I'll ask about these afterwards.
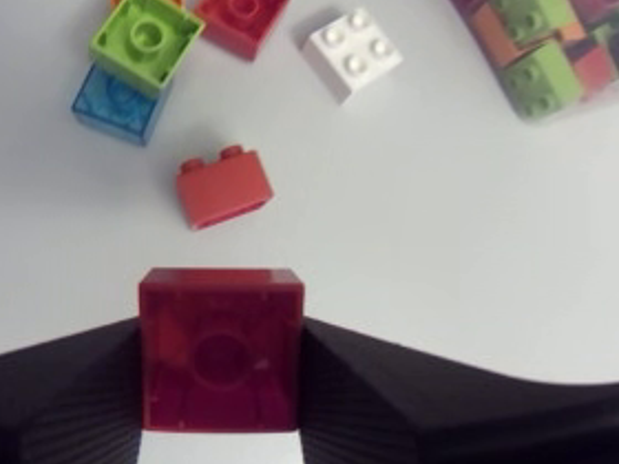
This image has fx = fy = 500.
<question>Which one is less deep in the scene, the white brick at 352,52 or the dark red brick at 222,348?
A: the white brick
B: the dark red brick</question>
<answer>B</answer>
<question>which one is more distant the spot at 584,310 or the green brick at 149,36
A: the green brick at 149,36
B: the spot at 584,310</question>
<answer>B</answer>
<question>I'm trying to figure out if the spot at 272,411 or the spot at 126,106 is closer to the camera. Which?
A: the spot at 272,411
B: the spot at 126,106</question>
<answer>A</answer>
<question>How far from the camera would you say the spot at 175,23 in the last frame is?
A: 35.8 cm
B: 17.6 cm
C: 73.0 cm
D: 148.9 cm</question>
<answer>B</answer>
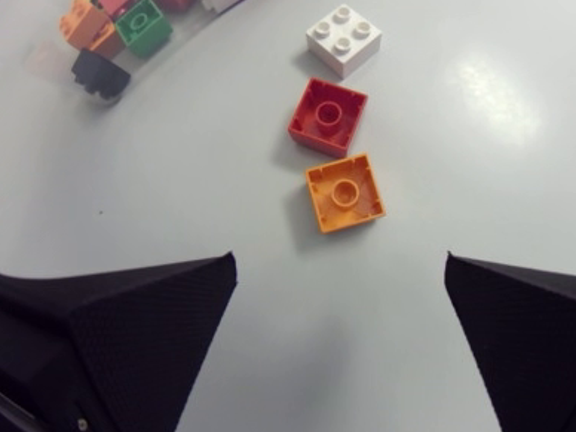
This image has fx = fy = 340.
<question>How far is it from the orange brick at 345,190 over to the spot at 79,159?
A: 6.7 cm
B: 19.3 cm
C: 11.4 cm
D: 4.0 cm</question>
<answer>B</answer>
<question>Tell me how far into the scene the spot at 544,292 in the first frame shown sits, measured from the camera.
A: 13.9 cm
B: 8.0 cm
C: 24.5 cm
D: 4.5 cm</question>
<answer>C</answer>
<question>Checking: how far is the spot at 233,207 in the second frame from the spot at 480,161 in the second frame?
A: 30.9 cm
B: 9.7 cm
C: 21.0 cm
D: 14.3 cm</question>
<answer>D</answer>
